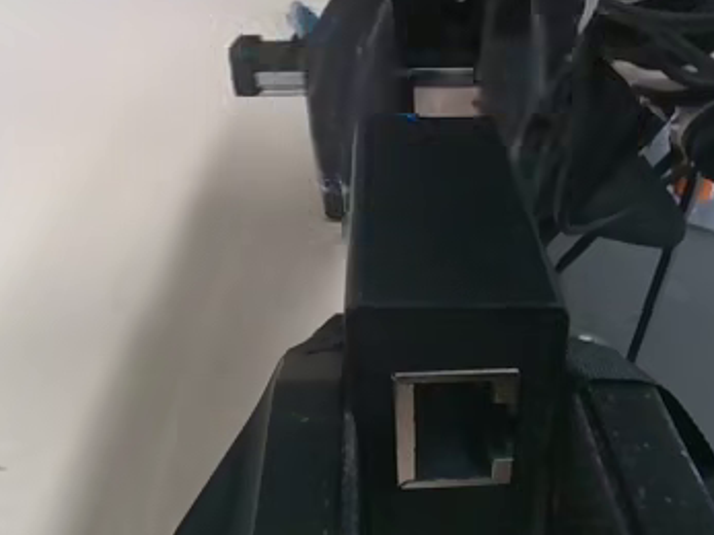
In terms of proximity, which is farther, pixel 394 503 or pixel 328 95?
pixel 328 95

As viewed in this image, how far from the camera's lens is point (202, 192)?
1.040 ft

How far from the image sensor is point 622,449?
2.67 inches

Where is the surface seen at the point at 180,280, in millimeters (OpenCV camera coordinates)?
(-60, 5, 276)

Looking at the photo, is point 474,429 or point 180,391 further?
point 180,391

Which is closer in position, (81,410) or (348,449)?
(348,449)

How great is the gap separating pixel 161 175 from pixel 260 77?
0.156m

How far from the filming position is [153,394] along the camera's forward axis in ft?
0.771

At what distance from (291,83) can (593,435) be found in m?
0.118

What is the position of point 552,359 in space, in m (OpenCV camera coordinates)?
(0.018, 0.009, 0.075)

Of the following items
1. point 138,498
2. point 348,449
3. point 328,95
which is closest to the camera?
point 348,449

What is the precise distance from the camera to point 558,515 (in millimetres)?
79

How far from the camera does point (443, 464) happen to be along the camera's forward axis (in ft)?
0.259

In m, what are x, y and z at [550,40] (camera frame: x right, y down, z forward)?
(0.038, -0.045, 0.159)

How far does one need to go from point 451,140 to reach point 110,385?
0.155 meters

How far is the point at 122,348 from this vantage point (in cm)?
24.4

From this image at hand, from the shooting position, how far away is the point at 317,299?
0.291m

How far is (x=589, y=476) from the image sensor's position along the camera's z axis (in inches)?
2.71

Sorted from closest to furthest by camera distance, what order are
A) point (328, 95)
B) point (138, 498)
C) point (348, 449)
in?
point (348, 449)
point (328, 95)
point (138, 498)

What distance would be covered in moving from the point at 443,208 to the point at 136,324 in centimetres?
18.1

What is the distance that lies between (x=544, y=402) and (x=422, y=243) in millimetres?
21

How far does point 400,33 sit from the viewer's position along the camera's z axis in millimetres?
187
